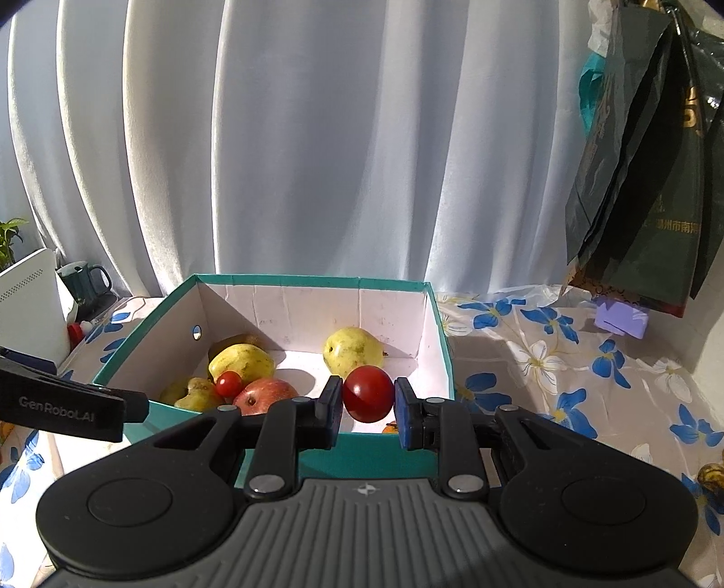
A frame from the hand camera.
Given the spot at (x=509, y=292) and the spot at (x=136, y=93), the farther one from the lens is the spot at (x=509, y=292).
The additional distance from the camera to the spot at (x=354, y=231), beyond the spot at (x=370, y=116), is 0.09 m.
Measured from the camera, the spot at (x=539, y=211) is 0.48 m away.
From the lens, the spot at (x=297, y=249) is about 0.51 m away.
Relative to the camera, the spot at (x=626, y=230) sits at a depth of 0.29 m.
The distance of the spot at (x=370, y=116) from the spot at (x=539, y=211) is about 0.30 m.
